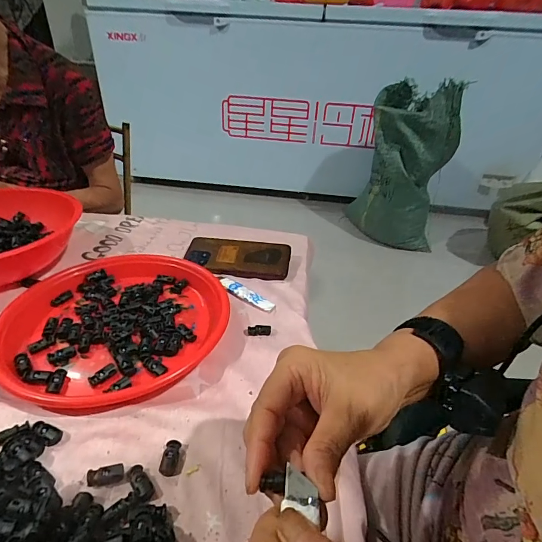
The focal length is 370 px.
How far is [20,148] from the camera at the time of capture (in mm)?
815

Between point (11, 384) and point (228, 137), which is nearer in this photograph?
point (11, 384)

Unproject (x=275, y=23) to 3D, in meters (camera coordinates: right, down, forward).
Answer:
(0.021, -1.176, 1.746)

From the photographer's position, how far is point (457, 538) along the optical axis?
0.953 ft

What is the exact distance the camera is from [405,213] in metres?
1.595

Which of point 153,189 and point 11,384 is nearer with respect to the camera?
point 11,384

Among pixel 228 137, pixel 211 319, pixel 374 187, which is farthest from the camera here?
pixel 228 137

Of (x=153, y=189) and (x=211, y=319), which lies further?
(x=153, y=189)

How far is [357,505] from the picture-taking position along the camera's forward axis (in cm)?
32.2

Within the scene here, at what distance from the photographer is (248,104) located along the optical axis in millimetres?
1915

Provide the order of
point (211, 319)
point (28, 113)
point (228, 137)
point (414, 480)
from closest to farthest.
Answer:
point (414, 480), point (211, 319), point (28, 113), point (228, 137)

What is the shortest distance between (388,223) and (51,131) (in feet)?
4.375

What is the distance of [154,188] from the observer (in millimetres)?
2195

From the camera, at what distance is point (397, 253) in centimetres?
172.3

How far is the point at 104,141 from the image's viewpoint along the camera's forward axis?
82.0cm

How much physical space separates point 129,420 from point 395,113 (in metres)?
1.544

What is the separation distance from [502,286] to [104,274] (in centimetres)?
48.5

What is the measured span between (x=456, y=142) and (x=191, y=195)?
1436mm

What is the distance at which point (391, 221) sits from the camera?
1644 mm

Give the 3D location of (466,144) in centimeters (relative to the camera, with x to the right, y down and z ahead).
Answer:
(91.6, -59.1, 172.1)

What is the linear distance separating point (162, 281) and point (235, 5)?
1.803 m

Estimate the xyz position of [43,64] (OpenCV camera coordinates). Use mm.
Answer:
(-460, -418, 742)

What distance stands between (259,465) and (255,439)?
14 mm
